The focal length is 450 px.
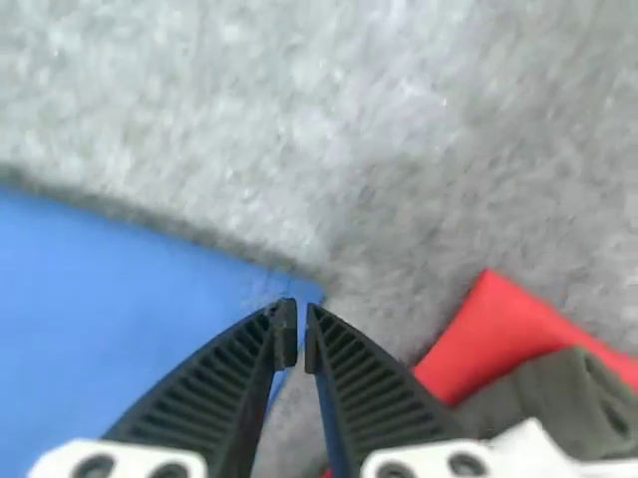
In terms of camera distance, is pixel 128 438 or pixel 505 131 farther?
pixel 505 131

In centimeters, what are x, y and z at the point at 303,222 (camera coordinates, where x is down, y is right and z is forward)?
(-0.5, -0.8, 14.2)

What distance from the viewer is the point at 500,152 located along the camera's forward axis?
0.140 metres

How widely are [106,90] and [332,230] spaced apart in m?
0.076

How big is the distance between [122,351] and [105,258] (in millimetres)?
33

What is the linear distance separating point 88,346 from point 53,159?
0.061 m

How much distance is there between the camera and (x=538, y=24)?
0.130 metres

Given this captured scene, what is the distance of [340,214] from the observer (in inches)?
5.58

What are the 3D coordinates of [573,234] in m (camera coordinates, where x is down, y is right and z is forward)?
(-0.002, 0.082, 0.151)

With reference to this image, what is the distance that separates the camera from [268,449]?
0.167 metres

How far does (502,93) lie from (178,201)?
10.3 centimetres

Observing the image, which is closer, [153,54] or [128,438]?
[128,438]

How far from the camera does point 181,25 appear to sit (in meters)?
0.123

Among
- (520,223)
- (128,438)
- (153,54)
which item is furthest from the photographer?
(520,223)

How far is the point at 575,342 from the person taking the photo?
5.63 inches

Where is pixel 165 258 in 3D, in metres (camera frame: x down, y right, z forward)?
(0.006, -0.051, 0.142)

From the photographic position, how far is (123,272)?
14.2 cm

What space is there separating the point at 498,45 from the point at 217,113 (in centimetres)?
8.4

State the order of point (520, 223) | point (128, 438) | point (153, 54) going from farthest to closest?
point (520, 223) > point (153, 54) > point (128, 438)

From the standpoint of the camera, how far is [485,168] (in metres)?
0.141

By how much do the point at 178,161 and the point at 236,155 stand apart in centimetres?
1.7

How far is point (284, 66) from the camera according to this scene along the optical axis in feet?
0.420

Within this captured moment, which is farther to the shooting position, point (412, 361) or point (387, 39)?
point (412, 361)
